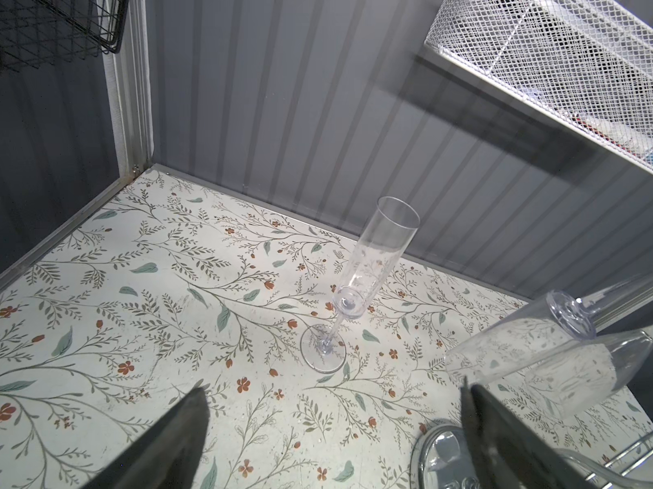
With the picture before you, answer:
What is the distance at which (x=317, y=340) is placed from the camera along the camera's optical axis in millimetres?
412

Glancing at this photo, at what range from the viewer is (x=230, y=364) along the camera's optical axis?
351 millimetres

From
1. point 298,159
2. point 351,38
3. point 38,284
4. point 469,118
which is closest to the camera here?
point 38,284

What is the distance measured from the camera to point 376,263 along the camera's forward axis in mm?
276

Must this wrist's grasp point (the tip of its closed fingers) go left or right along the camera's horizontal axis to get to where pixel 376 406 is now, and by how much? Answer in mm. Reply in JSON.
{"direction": "right", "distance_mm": 68}

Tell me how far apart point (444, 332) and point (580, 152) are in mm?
402

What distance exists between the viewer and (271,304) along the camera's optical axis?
43.0 cm

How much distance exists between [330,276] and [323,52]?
1.155ft

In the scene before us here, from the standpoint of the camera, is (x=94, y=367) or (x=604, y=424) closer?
(x=94, y=367)

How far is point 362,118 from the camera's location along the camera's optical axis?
1.631ft

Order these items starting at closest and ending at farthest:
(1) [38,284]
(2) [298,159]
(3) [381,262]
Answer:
(3) [381,262], (1) [38,284], (2) [298,159]

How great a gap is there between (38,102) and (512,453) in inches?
21.33

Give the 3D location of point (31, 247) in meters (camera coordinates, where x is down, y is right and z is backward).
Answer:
(0.005, -0.421, -0.406)

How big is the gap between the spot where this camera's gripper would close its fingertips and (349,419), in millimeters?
307

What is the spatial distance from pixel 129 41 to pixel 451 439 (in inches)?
29.00

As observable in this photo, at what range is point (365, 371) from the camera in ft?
1.333

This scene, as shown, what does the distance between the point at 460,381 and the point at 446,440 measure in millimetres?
105

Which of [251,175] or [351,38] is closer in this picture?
[351,38]

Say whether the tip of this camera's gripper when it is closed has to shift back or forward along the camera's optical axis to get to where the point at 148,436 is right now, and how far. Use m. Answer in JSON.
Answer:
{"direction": "back", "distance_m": 0.021}

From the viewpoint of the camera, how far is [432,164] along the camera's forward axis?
53.6 cm

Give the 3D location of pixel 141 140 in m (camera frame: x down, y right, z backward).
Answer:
(-0.185, -0.352, -0.534)

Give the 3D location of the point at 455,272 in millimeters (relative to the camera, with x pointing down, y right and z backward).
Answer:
(65, 320, -667)

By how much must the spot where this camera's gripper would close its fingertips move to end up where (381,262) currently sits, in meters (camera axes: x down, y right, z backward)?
(-0.034, 0.052, -0.178)

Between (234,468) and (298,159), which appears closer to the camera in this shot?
(234,468)

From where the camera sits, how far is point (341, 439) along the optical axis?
1.096 feet

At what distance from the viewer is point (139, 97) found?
496mm

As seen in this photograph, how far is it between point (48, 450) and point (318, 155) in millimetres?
506
